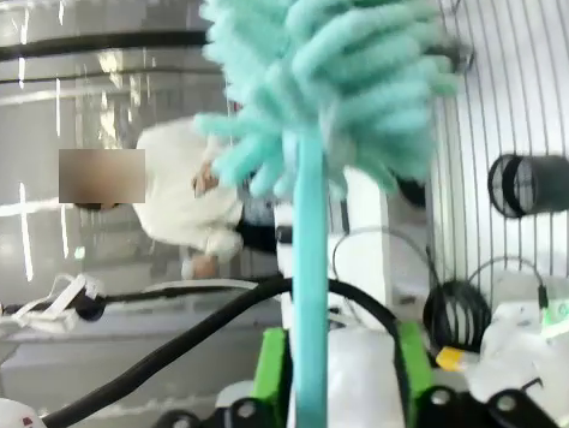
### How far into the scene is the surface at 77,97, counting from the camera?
about 227.7 centimetres

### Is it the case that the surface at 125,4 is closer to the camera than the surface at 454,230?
no

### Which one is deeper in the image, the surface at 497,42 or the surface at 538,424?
the surface at 497,42

